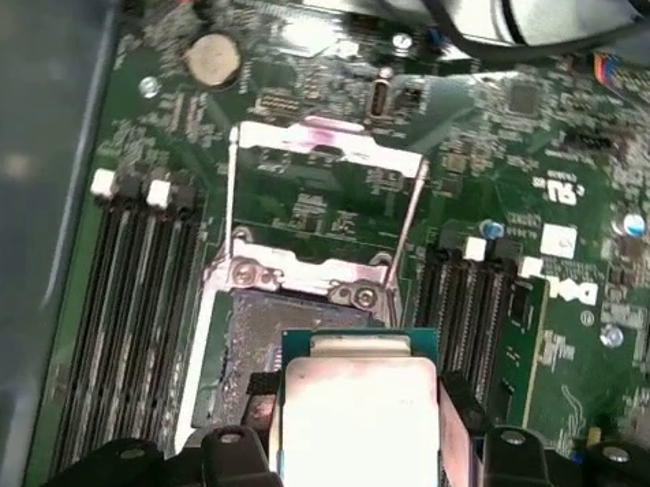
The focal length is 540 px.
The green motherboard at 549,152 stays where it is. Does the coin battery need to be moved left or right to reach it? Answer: right
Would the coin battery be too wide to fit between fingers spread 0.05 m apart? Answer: nope
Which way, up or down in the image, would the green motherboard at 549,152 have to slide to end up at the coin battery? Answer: up
